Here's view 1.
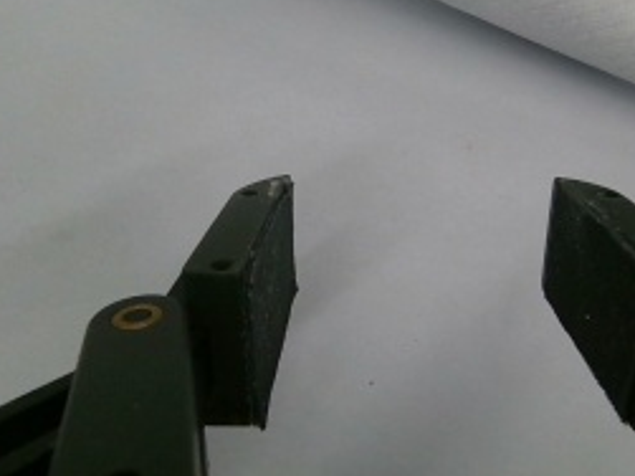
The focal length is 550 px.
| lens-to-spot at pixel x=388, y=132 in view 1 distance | 16.0 centimetres |
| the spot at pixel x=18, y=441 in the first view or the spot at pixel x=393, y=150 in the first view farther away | the spot at pixel x=393, y=150 in the first view |
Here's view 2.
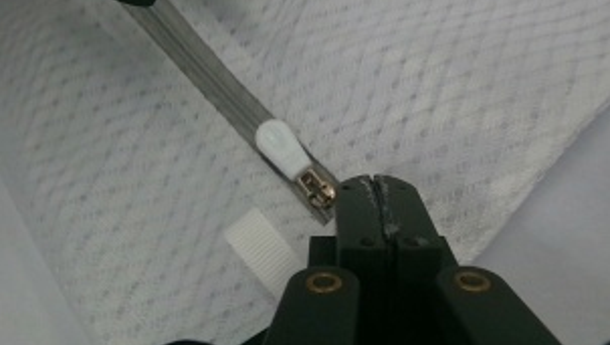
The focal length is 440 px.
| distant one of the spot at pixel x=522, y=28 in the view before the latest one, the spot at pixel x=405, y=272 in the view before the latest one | the spot at pixel x=522, y=28 in the view before the latest one |
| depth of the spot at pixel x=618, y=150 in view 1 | 17.7 centimetres |
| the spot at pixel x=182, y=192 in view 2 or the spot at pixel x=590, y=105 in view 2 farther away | the spot at pixel x=182, y=192 in view 2 |
